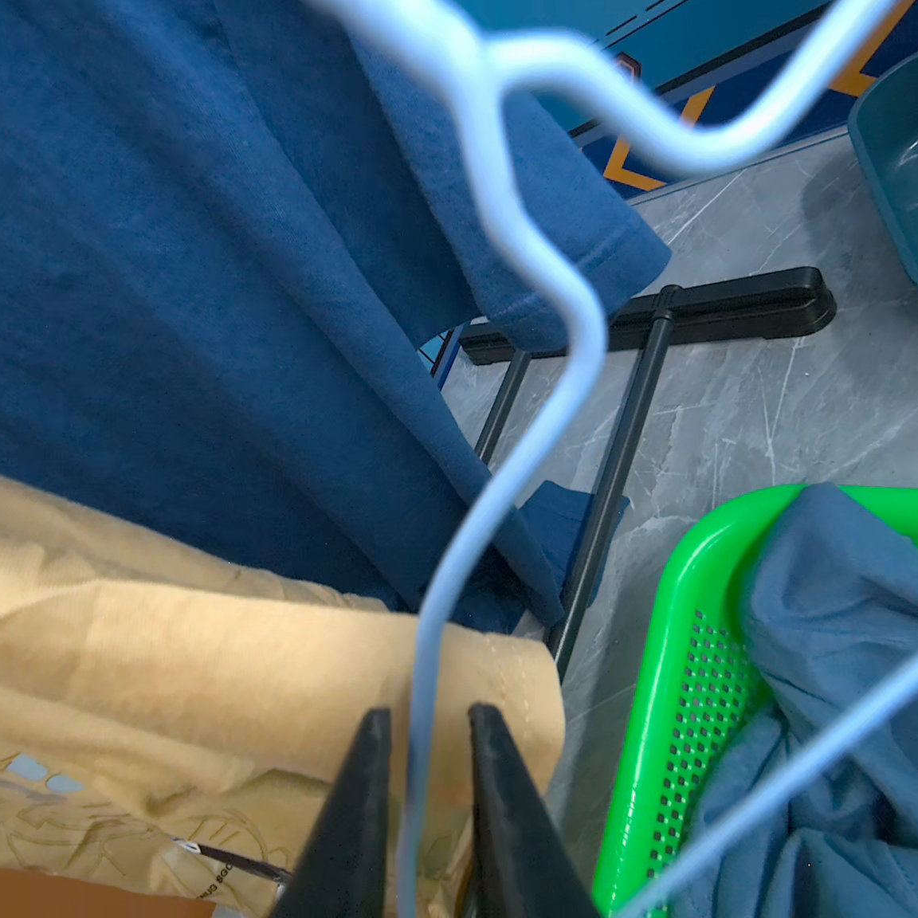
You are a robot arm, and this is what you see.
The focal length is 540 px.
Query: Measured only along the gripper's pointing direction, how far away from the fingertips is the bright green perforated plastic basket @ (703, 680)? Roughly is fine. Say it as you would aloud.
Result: Fourteen centimetres
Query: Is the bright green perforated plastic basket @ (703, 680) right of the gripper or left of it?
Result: Right
